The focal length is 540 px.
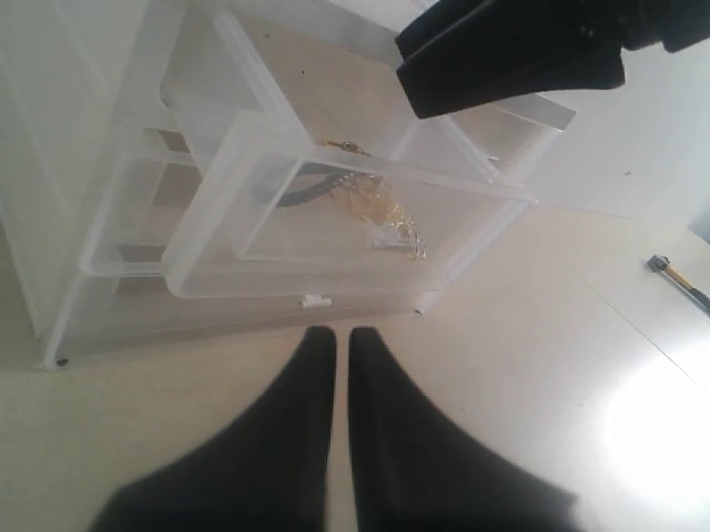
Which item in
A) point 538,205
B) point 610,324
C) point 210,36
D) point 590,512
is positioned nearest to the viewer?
point 210,36

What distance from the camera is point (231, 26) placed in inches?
8.85

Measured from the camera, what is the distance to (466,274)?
0.69 m

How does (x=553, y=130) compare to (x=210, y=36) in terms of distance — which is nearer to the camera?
(x=210, y=36)

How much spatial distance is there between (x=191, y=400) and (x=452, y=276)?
0.24 metres

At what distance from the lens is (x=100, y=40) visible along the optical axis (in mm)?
257

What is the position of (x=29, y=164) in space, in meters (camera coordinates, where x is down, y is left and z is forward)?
(-0.048, 0.200, 0.341)

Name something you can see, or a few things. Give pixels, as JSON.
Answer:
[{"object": "drawer", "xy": [223, 249]}]

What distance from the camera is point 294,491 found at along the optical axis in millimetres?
56

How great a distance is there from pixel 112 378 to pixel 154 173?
0.449 feet

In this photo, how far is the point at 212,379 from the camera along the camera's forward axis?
1.178 ft

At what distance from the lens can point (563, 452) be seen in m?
0.48

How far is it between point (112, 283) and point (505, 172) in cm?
31.0

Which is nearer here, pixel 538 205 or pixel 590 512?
pixel 590 512

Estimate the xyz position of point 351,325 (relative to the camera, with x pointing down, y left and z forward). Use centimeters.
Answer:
(7.4, 0.2, 47.9)

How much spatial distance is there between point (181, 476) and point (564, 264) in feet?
3.04

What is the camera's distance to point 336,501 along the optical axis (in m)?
0.33

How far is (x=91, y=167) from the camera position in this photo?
0.26 metres
